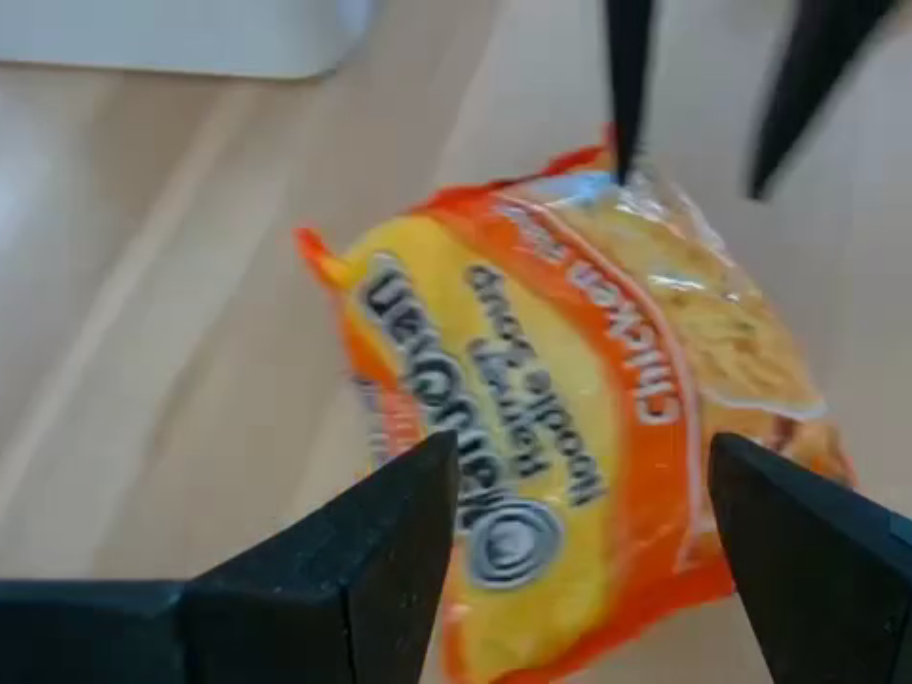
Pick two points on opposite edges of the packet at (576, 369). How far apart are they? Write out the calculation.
Physical span ≈ 12.0 cm
Edges: (510, 180), (663, 614)
Span in pixels = √((663 - 510)² + (614 - 180)²) = 460 px
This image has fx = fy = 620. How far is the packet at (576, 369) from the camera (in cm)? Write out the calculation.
Depth = focal length × physical span / span in pixels = 620 × 12.0 / 460 = 16.2 cm
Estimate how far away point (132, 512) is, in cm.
17.9
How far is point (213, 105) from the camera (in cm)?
24.0
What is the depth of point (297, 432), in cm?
18.7
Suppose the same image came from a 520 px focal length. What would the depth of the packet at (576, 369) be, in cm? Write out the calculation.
Depth = focal length × physical span / span in pixels = 520 × 12.0 / 460 = 13.6 cm
